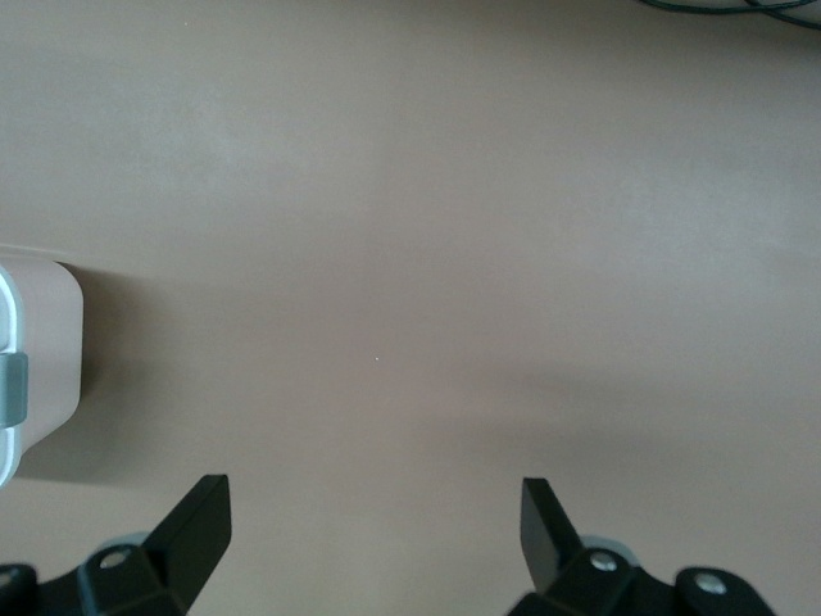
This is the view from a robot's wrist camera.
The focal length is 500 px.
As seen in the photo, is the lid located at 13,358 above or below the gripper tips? The lid located at 13,358 appears above the gripper tips in the photo.
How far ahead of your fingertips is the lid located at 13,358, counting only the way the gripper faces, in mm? Still 259 mm.
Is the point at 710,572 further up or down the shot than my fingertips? The point at 710,572 is further down in the shot.
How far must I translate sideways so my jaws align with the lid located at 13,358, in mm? Estimate: 328 mm left.
